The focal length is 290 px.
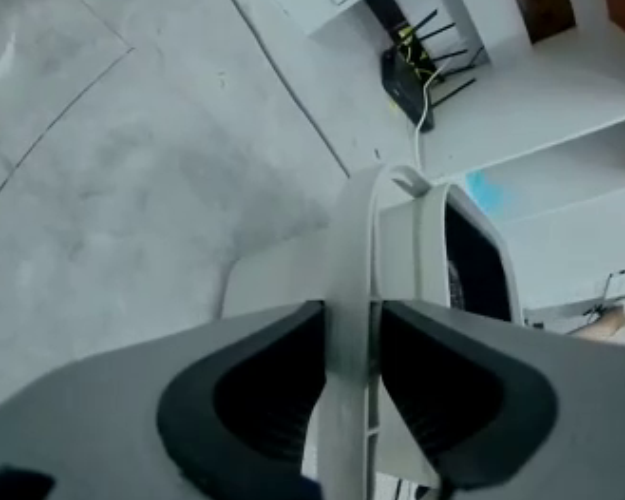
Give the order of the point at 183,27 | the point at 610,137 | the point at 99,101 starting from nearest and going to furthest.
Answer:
1. the point at 99,101
2. the point at 183,27
3. the point at 610,137

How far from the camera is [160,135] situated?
0.246m

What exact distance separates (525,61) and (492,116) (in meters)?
0.255

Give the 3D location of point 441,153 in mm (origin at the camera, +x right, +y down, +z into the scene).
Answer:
(367, -261, 726)

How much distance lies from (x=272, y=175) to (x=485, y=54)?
89.2 cm

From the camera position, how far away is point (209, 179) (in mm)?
283

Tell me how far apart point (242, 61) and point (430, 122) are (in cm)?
64.9

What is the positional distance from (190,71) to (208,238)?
18.4 cm

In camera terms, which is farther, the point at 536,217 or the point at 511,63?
the point at 536,217

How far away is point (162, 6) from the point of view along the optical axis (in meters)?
0.234

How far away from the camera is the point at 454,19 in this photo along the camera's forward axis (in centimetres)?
64.7

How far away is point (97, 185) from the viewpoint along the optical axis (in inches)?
8.18

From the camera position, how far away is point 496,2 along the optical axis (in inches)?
19.85

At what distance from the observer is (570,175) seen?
68.3 cm

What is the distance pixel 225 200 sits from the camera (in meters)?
0.294

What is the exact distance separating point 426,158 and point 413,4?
0.523m

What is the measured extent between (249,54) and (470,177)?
2.350ft

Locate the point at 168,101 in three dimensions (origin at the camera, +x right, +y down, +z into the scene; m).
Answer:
(-0.151, -0.138, 0.250)

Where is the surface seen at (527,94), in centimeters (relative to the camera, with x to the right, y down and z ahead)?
(59.8, -39.5, 57.5)

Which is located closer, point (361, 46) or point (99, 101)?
point (99, 101)

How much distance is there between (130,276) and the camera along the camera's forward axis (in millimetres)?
225

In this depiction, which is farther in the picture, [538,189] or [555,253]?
[555,253]

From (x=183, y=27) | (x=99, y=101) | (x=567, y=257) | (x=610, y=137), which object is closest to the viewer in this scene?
(x=99, y=101)
